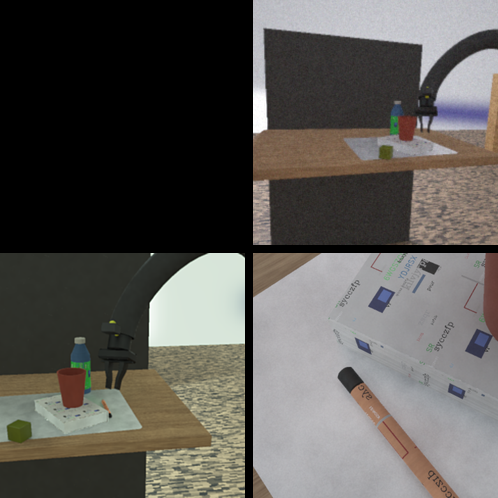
**Question:** As seen in the photo, which lies farther from the camera: the book at pixel x=456, y=350 or point x=277, y=278?
(A) point x=277, y=278 (B) the book at pixel x=456, y=350
**Answer:** A

**Question:** As seen in the photo, which lies farther from the camera: point x=353, y=274 or point x=364, y=431?
(A) point x=353, y=274 (B) point x=364, y=431
**Answer:** A

**Question:** What's the distance to the pen at pixel x=411, y=454 from the camera position?
(A) 3.6 inches (B) 7.2 inches (C) 1.8 inches (D) 0.9 inches
**Answer:** B

